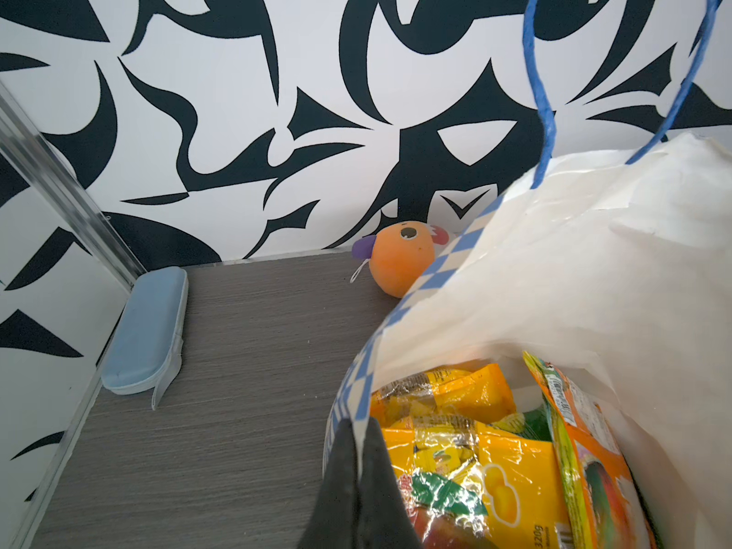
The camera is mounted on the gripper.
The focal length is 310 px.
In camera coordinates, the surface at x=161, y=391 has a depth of 377mm.
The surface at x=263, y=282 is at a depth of 493mm.
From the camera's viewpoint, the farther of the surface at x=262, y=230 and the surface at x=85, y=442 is the surface at x=262, y=230.
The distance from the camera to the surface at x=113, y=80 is 348mm.
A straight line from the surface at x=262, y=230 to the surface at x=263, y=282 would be 90mm long.
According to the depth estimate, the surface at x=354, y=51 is 365mm from the camera.
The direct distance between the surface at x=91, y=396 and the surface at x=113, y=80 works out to 380mm.
